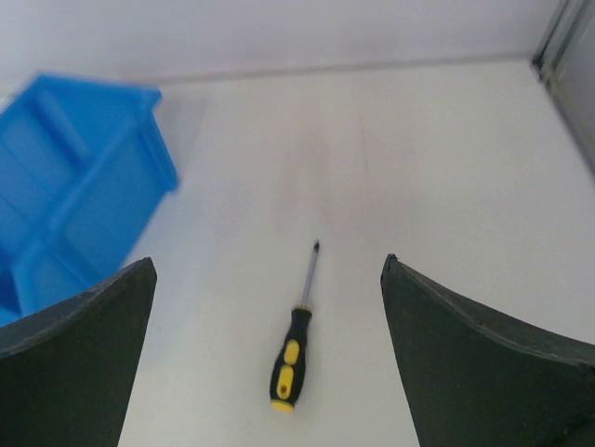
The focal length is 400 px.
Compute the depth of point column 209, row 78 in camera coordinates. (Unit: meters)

0.562 meters

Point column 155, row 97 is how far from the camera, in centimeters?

36.8 centimeters

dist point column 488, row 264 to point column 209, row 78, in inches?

16.9 inches

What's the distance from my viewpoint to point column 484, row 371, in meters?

0.081 meters

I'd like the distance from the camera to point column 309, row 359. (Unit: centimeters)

33.0 centimeters

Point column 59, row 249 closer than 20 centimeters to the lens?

no

